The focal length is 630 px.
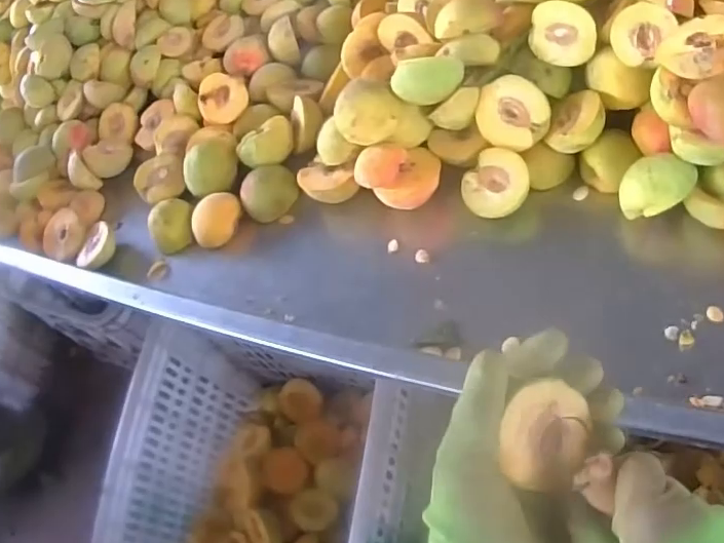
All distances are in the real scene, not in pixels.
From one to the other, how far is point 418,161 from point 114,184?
0.465 metres

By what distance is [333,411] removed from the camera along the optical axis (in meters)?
0.857

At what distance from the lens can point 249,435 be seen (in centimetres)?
84.9

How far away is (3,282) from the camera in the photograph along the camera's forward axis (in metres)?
1.011

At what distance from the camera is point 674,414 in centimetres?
36.0

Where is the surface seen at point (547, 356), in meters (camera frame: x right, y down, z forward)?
(0.095, 0.044, 0.313)

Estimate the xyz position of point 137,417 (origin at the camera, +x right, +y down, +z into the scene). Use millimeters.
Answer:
(-290, 179, 750)

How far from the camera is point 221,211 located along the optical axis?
643mm

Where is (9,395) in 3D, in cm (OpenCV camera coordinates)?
(-70.3, 22.8, 107.7)

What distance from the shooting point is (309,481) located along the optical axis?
2.650 ft

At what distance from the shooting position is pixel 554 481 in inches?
11.62

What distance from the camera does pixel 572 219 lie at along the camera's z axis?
0.532 metres

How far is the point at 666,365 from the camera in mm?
421
